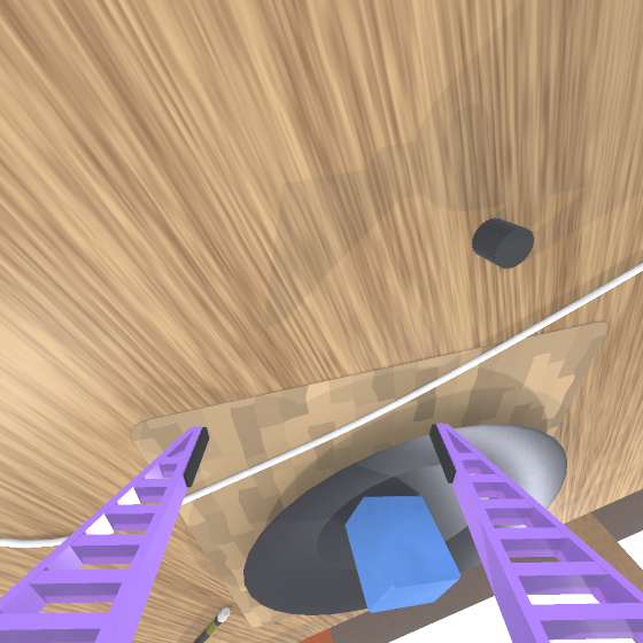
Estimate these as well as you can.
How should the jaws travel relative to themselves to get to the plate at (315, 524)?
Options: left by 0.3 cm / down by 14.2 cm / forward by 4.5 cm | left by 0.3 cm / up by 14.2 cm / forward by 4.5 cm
left by 0.3 cm / down by 14.2 cm / forward by 4.5 cm
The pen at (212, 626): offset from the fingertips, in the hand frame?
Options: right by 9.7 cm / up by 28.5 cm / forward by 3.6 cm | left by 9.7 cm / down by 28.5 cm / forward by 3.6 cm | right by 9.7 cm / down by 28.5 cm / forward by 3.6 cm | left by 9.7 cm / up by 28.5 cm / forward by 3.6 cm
left by 9.7 cm / down by 28.5 cm / forward by 3.6 cm
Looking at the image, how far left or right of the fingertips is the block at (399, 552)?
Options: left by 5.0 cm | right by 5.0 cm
right by 5.0 cm
